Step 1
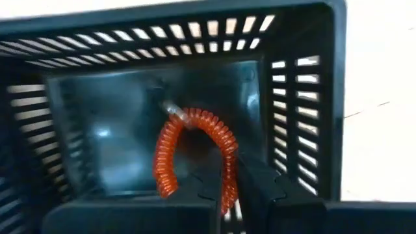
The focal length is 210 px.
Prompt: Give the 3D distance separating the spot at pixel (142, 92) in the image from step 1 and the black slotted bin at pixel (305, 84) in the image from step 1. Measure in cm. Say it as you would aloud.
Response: Nine centimetres.

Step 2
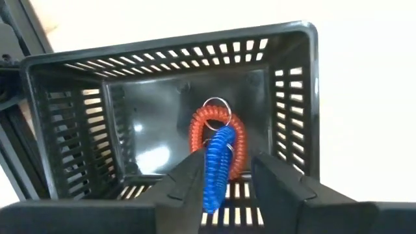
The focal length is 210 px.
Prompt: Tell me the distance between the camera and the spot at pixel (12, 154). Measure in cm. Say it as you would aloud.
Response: Seventeen centimetres.

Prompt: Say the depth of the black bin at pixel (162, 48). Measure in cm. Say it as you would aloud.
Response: Eleven centimetres.

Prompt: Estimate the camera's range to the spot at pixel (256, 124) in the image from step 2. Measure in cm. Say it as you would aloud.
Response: Fifteen centimetres.

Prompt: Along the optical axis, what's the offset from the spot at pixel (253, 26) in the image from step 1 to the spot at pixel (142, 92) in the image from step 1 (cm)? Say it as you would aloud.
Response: Four centimetres.

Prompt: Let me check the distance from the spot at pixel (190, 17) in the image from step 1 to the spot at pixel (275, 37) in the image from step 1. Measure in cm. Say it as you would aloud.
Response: Four centimetres.

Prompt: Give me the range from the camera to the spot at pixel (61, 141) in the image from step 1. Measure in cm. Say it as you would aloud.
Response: Thirteen centimetres.

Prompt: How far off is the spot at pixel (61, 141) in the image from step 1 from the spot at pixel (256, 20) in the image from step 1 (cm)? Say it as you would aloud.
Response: Thirteen centimetres.

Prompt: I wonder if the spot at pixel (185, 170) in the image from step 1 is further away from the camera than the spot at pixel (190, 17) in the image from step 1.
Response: Yes.

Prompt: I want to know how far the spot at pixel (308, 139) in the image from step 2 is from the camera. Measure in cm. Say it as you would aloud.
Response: Eleven centimetres.

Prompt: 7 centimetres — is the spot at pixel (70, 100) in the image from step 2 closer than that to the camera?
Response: No.

